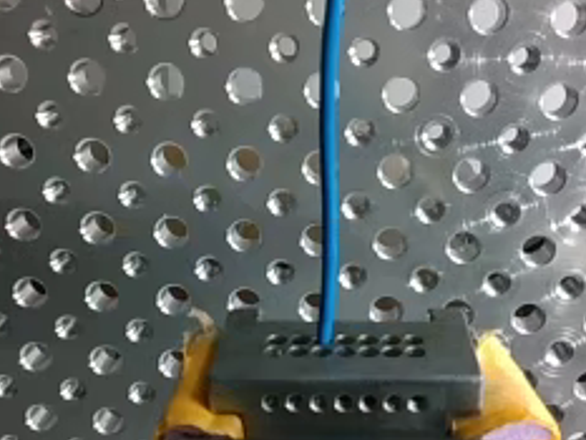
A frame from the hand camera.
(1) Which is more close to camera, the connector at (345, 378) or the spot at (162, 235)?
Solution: connector at (345, 378)
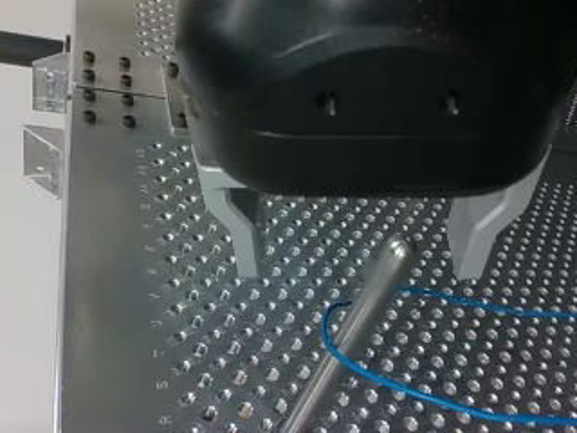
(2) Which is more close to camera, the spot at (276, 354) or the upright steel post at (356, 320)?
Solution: upright steel post at (356, 320)
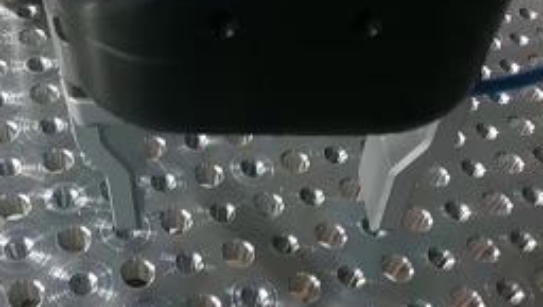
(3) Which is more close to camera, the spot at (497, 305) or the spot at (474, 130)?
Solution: spot at (497, 305)
